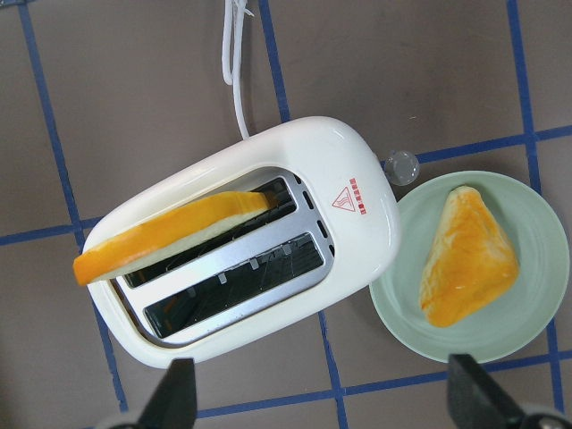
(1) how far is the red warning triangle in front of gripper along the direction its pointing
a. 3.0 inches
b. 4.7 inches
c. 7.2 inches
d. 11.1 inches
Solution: b
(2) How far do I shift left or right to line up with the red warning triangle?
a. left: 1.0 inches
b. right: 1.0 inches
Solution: b
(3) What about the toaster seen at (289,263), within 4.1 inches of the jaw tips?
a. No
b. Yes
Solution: a
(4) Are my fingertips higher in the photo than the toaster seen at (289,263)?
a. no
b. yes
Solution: a
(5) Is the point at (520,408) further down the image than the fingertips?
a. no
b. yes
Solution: b
